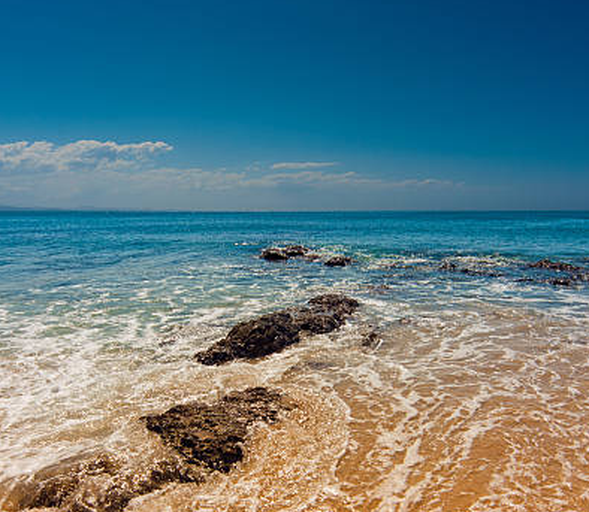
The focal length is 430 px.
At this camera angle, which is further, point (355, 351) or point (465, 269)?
point (465, 269)

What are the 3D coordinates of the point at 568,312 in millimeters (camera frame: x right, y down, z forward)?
(8659, 1847, 13348)

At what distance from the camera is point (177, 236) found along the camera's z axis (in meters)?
53.5

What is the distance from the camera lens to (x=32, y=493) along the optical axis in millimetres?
4735

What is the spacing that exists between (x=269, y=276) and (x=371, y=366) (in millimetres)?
13287

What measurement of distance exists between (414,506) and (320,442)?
1.65 m

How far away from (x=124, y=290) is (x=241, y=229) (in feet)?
170

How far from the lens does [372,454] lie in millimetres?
5503

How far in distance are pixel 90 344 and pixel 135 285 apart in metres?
8.96

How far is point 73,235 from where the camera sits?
55028mm

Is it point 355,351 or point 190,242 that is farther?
point 190,242

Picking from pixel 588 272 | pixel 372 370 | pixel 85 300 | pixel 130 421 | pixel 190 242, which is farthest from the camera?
pixel 190 242

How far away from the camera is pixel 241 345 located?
9661mm

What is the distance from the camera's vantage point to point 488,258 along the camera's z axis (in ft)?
92.6

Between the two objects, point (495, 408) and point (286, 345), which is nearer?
point (495, 408)

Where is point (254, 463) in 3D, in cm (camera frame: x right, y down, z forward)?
(-51, 268, 529)

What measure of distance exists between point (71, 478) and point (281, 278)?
16483 millimetres

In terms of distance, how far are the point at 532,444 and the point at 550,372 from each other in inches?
124

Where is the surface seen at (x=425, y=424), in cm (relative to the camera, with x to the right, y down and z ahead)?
(199, 259, 630)

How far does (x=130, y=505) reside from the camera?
4493 mm

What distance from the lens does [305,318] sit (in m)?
11.8

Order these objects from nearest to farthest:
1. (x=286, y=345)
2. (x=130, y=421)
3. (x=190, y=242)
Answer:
1. (x=130, y=421)
2. (x=286, y=345)
3. (x=190, y=242)

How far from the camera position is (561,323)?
12056 mm
